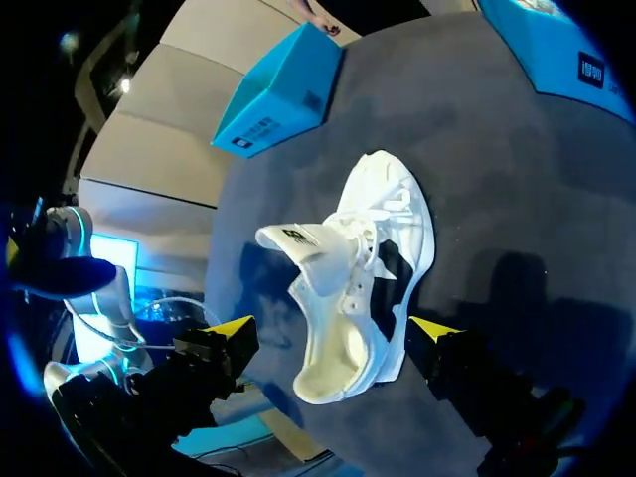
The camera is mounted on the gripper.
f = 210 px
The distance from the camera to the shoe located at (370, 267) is 6.7 in.
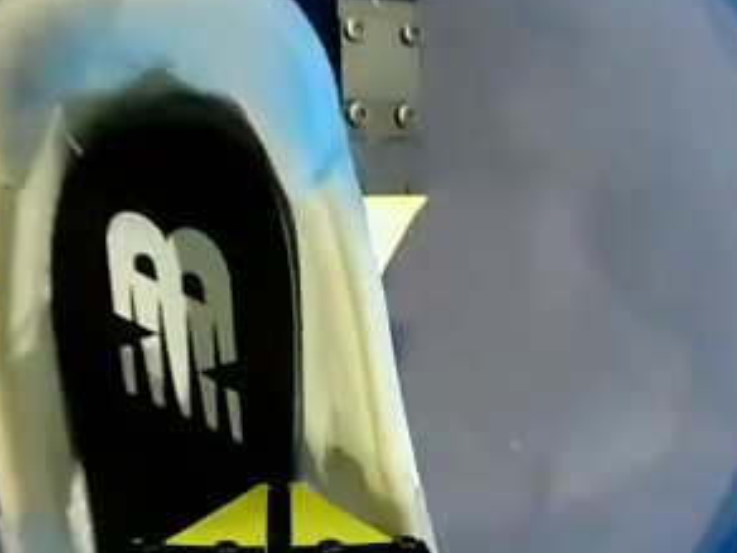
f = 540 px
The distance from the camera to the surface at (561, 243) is 8.0 in.
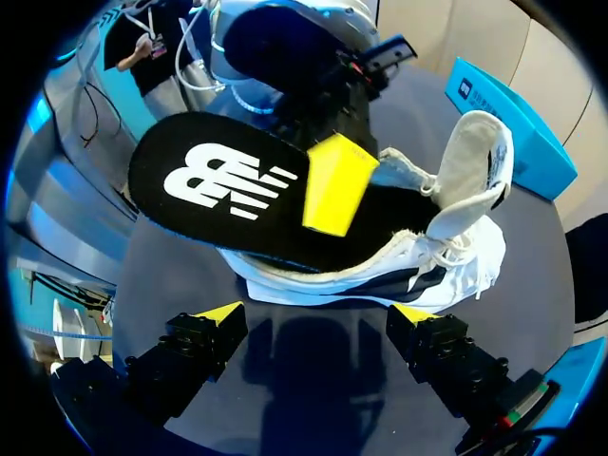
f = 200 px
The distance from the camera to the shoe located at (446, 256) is 4.2 in.
